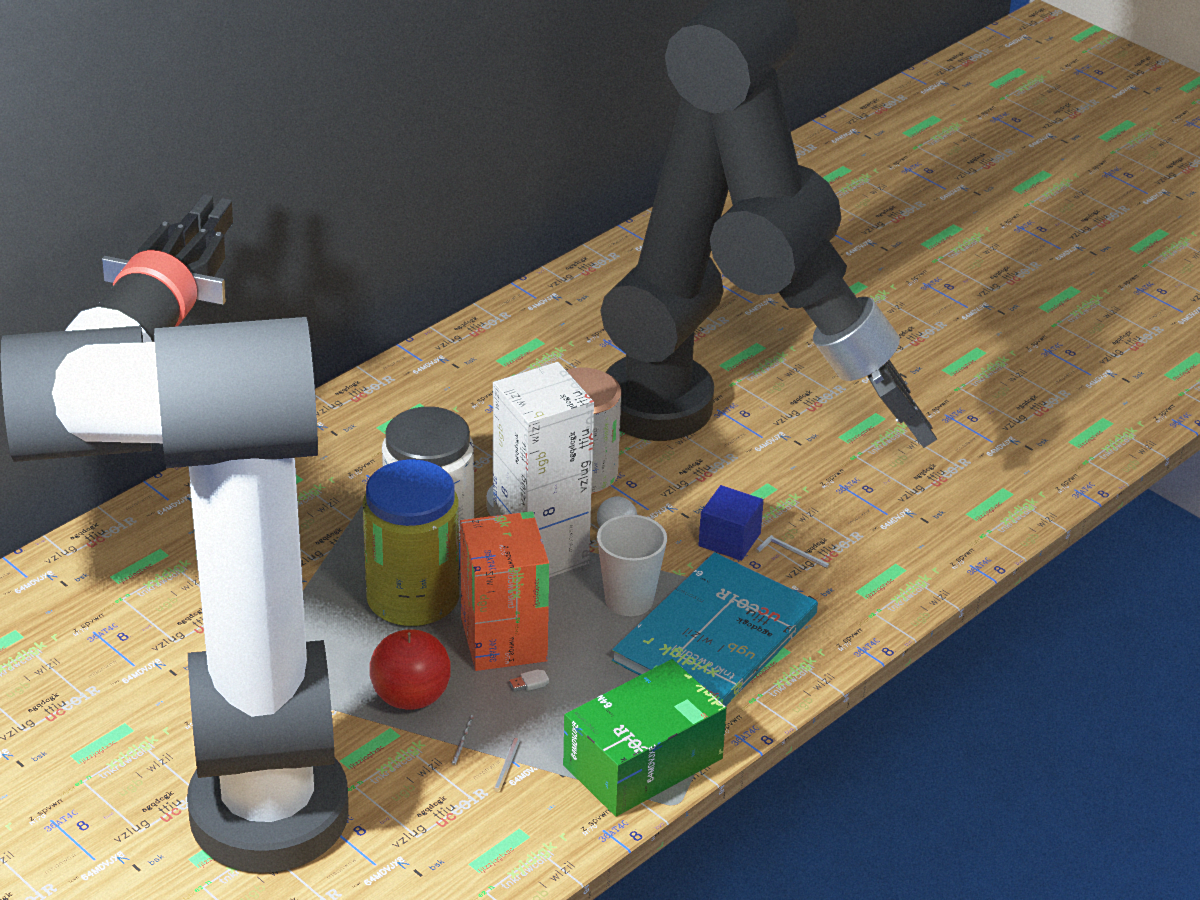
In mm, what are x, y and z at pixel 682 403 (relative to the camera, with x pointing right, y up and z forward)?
(85, 48, 2668)

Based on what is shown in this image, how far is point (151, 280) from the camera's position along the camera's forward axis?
224.5 centimetres

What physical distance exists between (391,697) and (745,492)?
1.554 ft

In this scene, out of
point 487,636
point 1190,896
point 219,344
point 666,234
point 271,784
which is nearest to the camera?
point 219,344

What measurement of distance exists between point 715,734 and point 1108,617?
1297mm

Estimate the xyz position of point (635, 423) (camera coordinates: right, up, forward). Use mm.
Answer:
(36, 27, 2662)

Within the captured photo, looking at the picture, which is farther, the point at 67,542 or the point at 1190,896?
the point at 1190,896

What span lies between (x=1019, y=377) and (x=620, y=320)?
18.18 inches

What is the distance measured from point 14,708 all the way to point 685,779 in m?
0.609

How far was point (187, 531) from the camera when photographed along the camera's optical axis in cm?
254.5

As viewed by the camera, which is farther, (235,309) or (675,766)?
(235,309)

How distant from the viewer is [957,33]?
11.235ft

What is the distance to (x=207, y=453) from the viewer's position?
6.312 ft

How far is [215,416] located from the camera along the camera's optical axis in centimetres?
190.3

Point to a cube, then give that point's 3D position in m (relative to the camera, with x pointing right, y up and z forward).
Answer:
(730, 522), at (0.126, -0.070, 2.508)

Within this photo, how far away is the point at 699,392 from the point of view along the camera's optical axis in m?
2.683

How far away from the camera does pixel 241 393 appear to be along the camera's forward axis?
1.904 m

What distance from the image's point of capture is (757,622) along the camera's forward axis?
8.010 ft

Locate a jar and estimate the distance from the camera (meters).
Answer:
(411, 542), 2.374 meters
